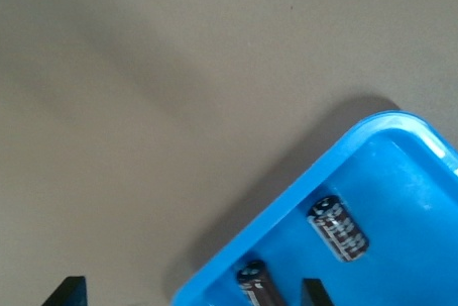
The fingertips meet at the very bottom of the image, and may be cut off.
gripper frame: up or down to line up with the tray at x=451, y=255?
down
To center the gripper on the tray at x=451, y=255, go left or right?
right
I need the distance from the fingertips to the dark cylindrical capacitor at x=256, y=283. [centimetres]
approx. 16.6 centimetres
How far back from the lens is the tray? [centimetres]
approx. 32.3 centimetres
